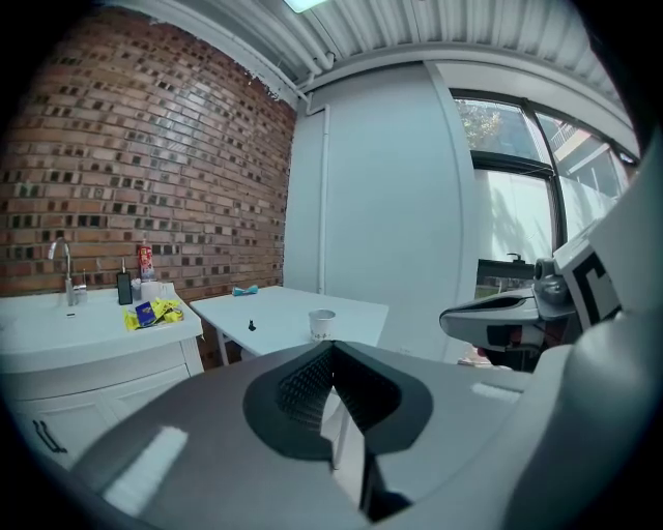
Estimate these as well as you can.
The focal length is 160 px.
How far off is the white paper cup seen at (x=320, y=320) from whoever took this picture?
0.370 m

